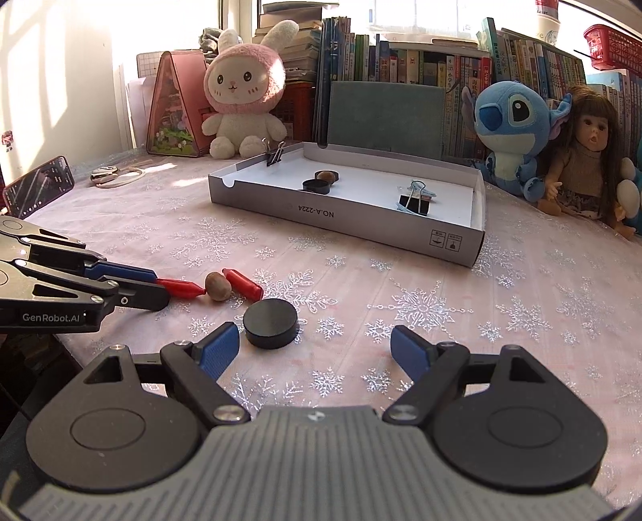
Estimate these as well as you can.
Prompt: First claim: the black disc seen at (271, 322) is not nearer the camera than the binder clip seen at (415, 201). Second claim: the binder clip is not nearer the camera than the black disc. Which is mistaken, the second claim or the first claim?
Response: The first claim.

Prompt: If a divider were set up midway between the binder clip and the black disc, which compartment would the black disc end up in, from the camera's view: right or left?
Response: Left.

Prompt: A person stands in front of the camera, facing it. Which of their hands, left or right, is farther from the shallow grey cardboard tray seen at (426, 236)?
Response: Right.

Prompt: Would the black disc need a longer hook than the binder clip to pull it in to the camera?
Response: No.

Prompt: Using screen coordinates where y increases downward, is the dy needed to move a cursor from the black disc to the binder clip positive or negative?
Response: Negative.

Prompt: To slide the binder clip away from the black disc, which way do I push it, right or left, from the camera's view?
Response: Right.

